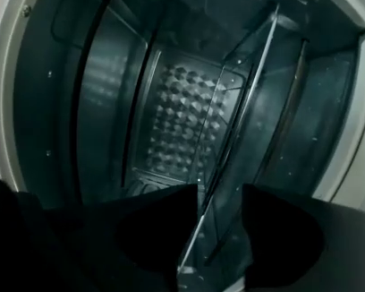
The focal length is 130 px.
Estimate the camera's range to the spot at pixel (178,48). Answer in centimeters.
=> The depth is 22.1cm.
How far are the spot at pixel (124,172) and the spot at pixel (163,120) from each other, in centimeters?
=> Approximately 14.0cm.
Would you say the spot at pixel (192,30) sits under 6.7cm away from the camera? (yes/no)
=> no
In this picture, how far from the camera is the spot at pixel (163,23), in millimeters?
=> 136mm.
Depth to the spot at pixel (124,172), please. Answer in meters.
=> I'd say 0.300m.
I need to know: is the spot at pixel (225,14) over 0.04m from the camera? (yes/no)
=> yes
